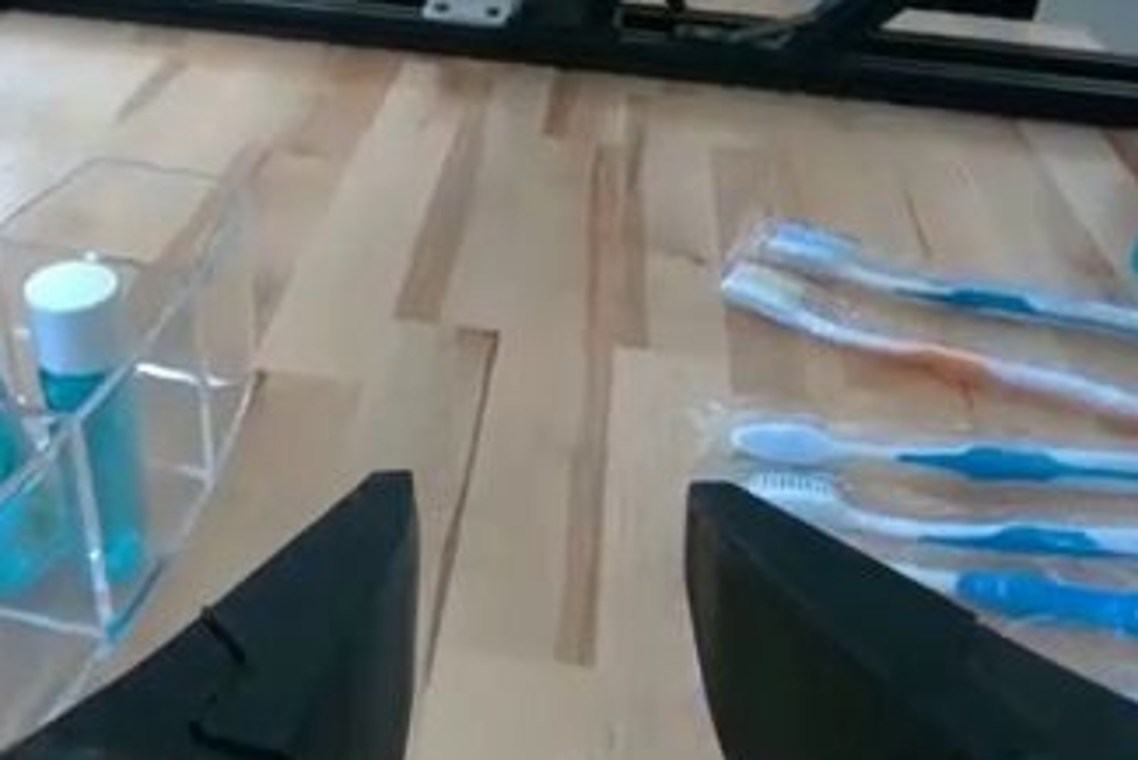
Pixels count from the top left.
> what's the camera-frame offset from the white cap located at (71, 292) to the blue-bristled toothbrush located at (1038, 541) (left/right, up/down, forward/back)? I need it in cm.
right: 28.0 centimeters; down: 7.6 centimeters; forward: 6.4 centimeters
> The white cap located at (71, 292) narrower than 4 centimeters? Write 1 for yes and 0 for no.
1
